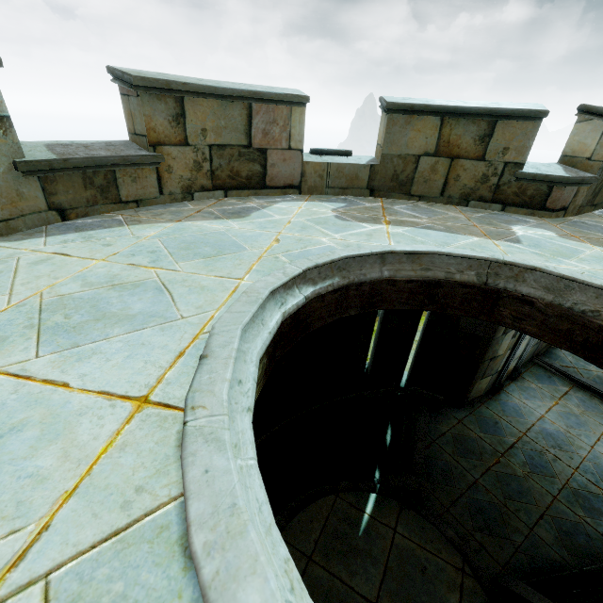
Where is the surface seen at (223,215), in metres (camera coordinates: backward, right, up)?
(-3.90, -1.01, 1.12)

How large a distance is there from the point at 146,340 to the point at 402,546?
5259mm

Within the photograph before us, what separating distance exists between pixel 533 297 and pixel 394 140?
3389mm

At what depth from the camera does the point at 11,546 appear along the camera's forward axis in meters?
0.87

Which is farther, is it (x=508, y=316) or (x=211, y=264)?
(x=508, y=316)

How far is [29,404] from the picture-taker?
128 cm

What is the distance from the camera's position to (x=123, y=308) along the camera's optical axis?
1.94 metres

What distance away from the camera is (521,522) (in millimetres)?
5062

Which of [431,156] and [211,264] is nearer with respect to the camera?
[211,264]

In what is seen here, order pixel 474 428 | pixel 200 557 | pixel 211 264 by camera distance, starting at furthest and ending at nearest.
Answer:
1. pixel 474 428
2. pixel 211 264
3. pixel 200 557

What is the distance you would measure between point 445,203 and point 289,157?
2.80 metres

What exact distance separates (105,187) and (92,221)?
1.70 feet

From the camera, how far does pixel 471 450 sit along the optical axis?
615 centimetres

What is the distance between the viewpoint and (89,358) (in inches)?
60.6

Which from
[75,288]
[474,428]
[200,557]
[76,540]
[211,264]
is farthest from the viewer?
[474,428]

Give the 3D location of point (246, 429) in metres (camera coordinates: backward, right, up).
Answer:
(-1.38, -0.25, -0.58)

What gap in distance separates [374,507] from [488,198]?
553cm

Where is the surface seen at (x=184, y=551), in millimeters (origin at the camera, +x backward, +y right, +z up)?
(-882, -343, -732)

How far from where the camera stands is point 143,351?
1.60m

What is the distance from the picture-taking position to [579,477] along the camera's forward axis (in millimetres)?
5801

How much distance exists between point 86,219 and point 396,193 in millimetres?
4659

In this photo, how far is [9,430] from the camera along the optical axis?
46.4 inches

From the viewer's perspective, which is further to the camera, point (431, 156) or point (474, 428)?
point (474, 428)
